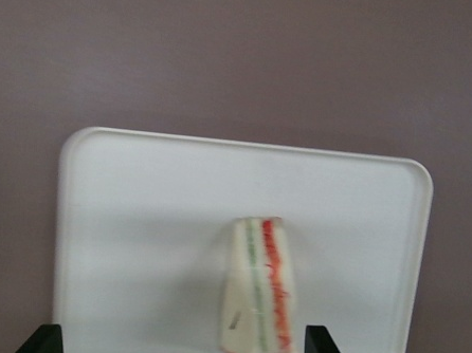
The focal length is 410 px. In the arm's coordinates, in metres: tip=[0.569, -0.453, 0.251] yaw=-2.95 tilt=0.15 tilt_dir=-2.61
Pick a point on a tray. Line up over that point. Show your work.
Tray: at (131, 216)
Going straight down, the gripper lands at: (167, 224)
Error right in the image: about -0.036 m
Error up in the image: about 0.010 m
Image right, in the arm's axes = (cos(yaw), sin(yaw)) = (cos(-2.95), sin(-2.95)) = (-0.982, -0.190)
Image up, in the arm's axes = (-sin(yaw), cos(yaw)) = (0.190, -0.982)
Move = error right * image right + error up * image up = -0.036 * (-0.982, -0.190) + 0.010 * (0.190, -0.982) = (0.037, -0.003) m
Goal = tip + move = (0.569, -0.453) + (0.037, -0.003) = (0.606, -0.456) m
Length of the move = sqrt(0.037^2 + (-0.003)^2) = 0.037 m
Lined up to begin with (within 0.02 m)? 0.037 >= 0.02, so no
